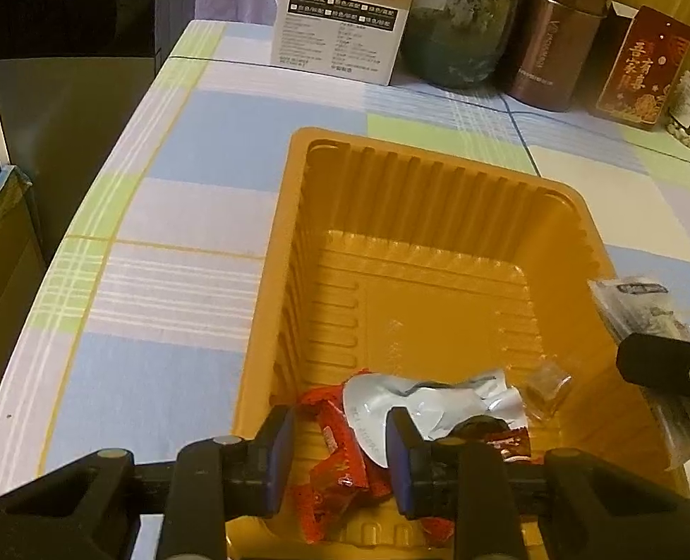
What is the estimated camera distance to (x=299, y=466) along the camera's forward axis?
248mm

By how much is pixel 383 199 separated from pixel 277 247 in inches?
4.87

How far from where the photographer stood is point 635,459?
0.233 meters

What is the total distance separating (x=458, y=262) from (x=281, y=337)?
187mm

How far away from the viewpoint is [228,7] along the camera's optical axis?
1.382 metres

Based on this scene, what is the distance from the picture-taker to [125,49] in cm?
69.2

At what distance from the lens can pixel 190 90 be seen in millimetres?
477

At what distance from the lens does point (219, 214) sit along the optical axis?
0.365 m

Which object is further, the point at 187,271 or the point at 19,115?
the point at 19,115

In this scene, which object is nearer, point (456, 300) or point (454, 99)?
point (456, 300)

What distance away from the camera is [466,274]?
37.2 cm

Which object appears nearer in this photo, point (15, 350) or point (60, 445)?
point (60, 445)

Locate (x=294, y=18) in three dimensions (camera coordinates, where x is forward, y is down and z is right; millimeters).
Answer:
(494, -269, -51)

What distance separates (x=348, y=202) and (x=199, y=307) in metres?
0.124

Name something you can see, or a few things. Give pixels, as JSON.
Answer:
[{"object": "silver wrapper", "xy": [413, 400]}]

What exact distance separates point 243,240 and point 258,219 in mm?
24

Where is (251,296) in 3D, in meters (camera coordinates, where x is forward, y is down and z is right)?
(0.321, 0.010, -0.057)

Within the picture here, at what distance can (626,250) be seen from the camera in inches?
17.01
